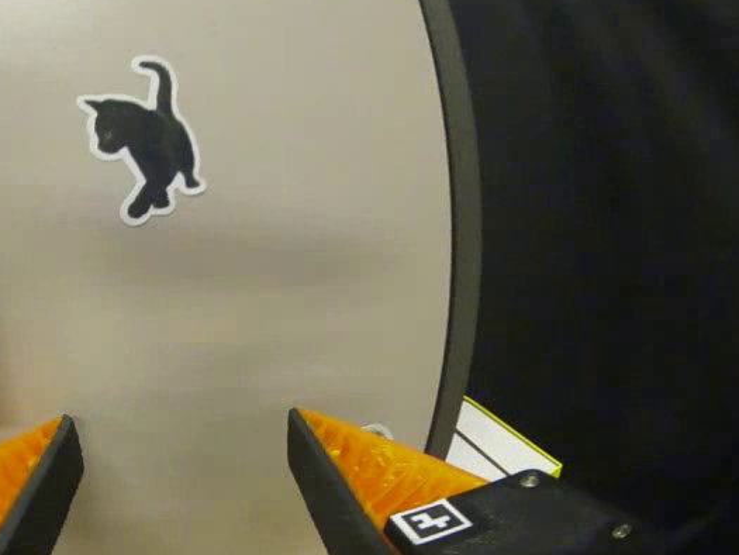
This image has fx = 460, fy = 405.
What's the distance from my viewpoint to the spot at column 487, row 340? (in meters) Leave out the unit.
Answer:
0.767
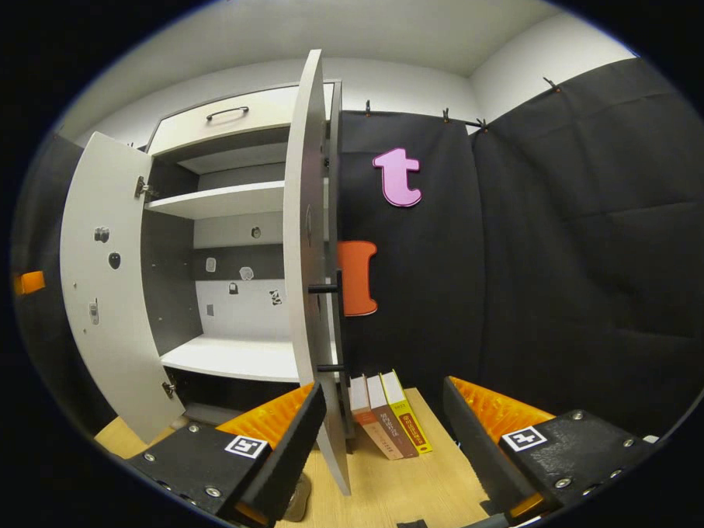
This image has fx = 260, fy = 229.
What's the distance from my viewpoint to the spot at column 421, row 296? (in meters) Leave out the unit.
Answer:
0.800
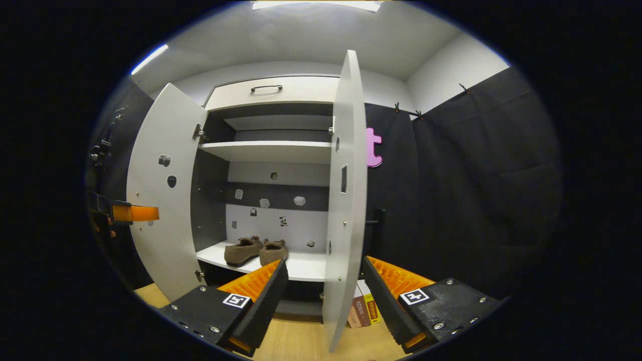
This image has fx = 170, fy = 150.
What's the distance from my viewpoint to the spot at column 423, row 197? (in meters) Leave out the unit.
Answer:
0.761
